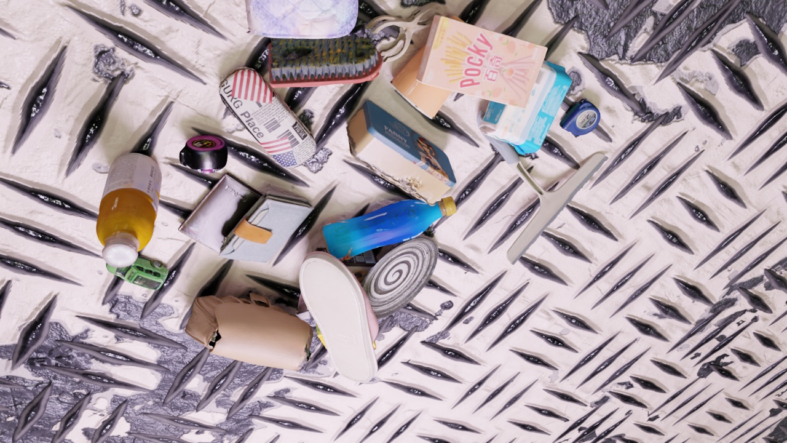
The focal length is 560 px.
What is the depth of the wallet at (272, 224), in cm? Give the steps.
Endpoints: (220, 255), (313, 207)
Physical size ~ 16.0 cm
Size in the image = sqrt((313 - 220)**2 + (255 - 207)**2) = 105 px
Depth = focal length * physical size / size in the image = 560 * 16.0 / 105 = 85.3 cm
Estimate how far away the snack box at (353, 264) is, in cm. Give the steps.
Endpoints: (298, 298), (376, 258)
Physical size ~ 15.0 cm
Size in the image = sqrt((376 - 298)**2 + (298 - 258)**2) = 88 px
Depth = focal length * physical size / size in the image = 560 * 15.0 / 88 = 95.5 cm
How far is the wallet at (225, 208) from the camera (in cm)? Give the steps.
Endpoints: (242, 181), (197, 242)
Physical size ~ 11.4 cm
Size in the image = sqrt((242 - 197)**2 + (242 - 181)**2) = 76 px
Depth = focal length * physical size / size in the image = 560 * 11.4 / 76 = 84.0 cm
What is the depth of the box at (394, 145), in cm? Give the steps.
Endpoints: (350, 118), (451, 188)
Physical size ~ 17.9 cm
Size in the image = sqrt((451 - 350)**2 + (188 - 118)**2) = 123 px
Depth = focal length * physical size / size in the image = 560 * 17.9 / 123 = 81.5 cm
